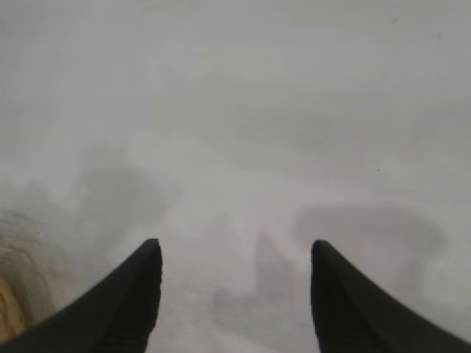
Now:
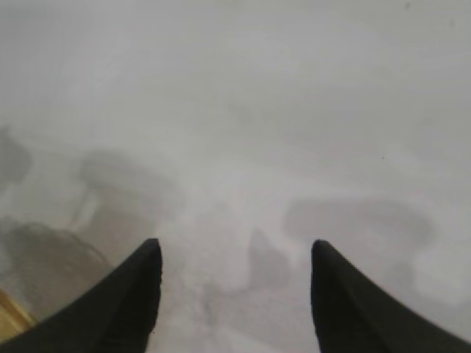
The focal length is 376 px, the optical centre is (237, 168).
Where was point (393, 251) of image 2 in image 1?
[401, 256]
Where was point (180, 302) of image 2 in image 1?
[183, 309]
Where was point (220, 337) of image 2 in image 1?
[224, 345]
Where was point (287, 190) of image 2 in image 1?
[292, 194]
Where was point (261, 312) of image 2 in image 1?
[266, 319]
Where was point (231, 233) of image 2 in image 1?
[235, 238]
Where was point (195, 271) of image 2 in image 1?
[198, 277]
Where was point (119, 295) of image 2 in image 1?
on the gripper
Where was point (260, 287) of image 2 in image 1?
[265, 294]
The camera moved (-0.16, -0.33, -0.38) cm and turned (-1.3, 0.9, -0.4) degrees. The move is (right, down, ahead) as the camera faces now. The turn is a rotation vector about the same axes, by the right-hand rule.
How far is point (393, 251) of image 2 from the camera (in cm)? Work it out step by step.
Same point in image 1: (401, 256)
Lens distortion: small
With the camera's turn undone = (401, 256) rotated by (1.3, -0.9, 0.4) degrees = (393, 248)
Parallax in y = 248 - 251 = -3 px, too small to triangulate
Estimated depth ≈ 22.6 cm
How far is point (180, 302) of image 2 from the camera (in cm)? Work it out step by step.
Same point in image 1: (183, 309)
Lens distortion: small
With the camera's turn undone = (183, 309) rotated by (1.3, -0.9, 0.4) degrees = (176, 299)
Parallax in x = 176 - 180 = -4 px, too small to triangulate
Estimated depth ≈ 25.3 cm
